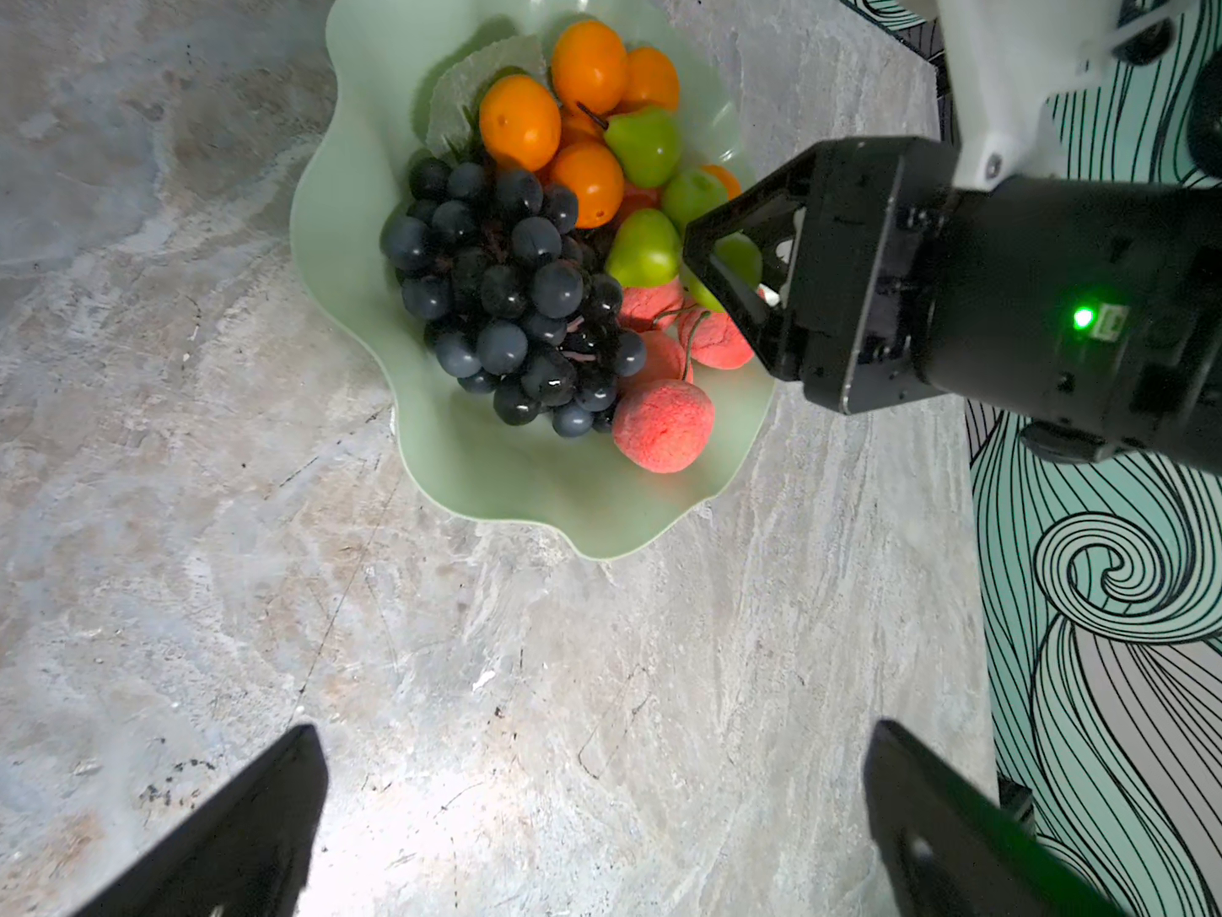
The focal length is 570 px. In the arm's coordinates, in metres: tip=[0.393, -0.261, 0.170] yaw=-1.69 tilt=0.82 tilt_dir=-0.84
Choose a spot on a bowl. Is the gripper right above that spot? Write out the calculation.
Bowl: at (483, 466)
Where the gripper would land: (355, 606)
Error right in the picture ≈ 0.032 m
Error up in the picture ≈ 0.049 m
Picture right, in the arm's axes = (cos(yaw), sin(yaw)) = (cos(-1.69), sin(-1.69)) = (-0.119, -0.993)
Picture up, in the arm's axes = (-sin(yaw), cos(yaw)) = (0.993, -0.119)
Move = error right × picture right + error up × picture up = 0.032 × (-0.119, -0.993) + 0.049 × (0.993, -0.119) = (0.045, -0.038) m
New position = tip + move = (0.393, -0.261) + (0.045, -0.038) = (0.438, -0.299) m
Length of the move = √(0.045² + (-0.038)²) = 0.059 m
Lined up (within 0.02 m)? 0.059 ≥ 0.02, so no
